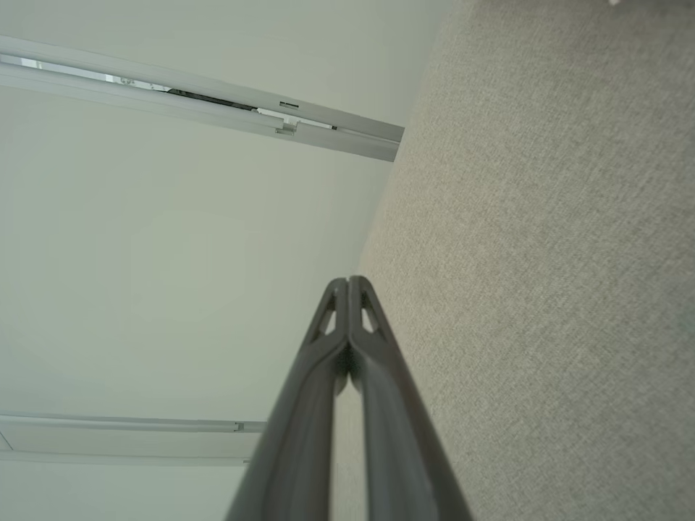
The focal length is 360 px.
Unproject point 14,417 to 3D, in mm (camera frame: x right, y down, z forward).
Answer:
(-986, 467, 980)

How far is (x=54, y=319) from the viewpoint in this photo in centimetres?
83.1

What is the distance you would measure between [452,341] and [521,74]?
0.560 feet

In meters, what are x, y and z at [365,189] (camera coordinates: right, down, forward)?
(0.038, -0.154, 0.781)

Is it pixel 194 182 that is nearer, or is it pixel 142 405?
pixel 194 182

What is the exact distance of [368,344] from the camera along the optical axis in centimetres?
7.7

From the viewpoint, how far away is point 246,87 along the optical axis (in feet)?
2.101

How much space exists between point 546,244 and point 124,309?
0.943 metres

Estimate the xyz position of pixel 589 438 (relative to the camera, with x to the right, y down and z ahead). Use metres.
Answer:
(0.101, 0.074, 0.149)

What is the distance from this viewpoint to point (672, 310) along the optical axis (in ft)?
0.412

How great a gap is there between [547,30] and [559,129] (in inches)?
2.58

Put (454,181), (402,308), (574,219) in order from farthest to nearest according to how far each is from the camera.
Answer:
(402,308)
(454,181)
(574,219)

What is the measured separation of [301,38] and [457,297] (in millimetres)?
574

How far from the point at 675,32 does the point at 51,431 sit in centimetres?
150.8

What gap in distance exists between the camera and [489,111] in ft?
0.786

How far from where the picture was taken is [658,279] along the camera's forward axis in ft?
0.429

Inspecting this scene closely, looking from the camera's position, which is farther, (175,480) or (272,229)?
(175,480)

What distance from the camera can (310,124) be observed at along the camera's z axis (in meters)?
0.694

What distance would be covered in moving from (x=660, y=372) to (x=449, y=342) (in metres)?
0.125

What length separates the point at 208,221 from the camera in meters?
0.766

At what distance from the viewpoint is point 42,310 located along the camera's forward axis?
81.1 cm

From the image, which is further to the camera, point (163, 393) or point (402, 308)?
point (163, 393)

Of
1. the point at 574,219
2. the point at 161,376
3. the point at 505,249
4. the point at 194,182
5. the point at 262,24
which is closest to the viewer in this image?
the point at 574,219
